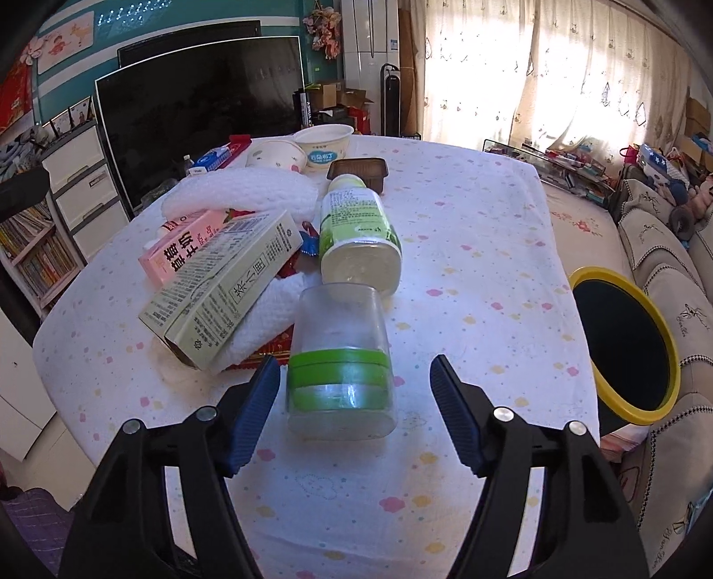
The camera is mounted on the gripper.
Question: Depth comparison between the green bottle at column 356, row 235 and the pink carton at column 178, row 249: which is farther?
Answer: the pink carton

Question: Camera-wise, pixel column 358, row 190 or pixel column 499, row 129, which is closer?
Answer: pixel column 358, row 190

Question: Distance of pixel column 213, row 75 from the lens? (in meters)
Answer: 1.099 m

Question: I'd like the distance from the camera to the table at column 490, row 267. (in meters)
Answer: 0.212 m

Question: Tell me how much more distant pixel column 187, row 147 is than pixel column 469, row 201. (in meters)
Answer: 0.944 m

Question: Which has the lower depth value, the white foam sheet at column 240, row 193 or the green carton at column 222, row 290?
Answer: the green carton

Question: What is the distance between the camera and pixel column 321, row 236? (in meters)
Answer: 0.167 m

